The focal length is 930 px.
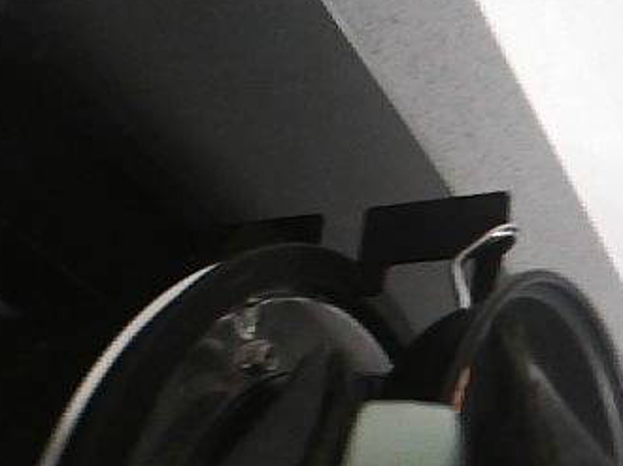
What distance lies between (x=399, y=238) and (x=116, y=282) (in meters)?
0.091

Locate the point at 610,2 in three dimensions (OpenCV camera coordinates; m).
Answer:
(0.132, -0.102, 0.399)

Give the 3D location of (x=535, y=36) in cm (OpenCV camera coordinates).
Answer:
(10.5, -9.3, 43.1)

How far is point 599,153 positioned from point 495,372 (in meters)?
0.405

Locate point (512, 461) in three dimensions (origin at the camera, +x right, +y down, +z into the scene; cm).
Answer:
(2.0, 2.3, 9.1)

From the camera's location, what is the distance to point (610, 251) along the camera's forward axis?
560 mm

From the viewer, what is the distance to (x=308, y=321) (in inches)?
10.42

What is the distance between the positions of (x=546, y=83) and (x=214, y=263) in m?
0.256

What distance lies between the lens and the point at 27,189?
0.211 meters

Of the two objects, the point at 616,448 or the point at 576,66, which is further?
the point at 576,66

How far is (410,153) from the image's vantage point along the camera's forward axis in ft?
1.163

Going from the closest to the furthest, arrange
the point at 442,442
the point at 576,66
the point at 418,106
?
1. the point at 442,442
2. the point at 418,106
3. the point at 576,66

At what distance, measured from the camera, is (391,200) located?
341 millimetres

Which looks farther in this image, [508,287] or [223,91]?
[223,91]

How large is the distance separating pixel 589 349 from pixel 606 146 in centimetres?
24.3

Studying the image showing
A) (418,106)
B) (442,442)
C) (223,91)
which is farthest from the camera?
(418,106)

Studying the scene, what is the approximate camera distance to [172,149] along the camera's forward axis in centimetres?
25.0

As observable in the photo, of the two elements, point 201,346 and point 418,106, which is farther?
point 418,106

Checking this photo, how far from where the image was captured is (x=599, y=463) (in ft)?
0.281

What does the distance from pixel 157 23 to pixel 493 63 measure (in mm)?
224

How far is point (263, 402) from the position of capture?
0.243 meters

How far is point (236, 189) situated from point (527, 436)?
0.617 feet

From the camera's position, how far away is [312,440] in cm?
9.0
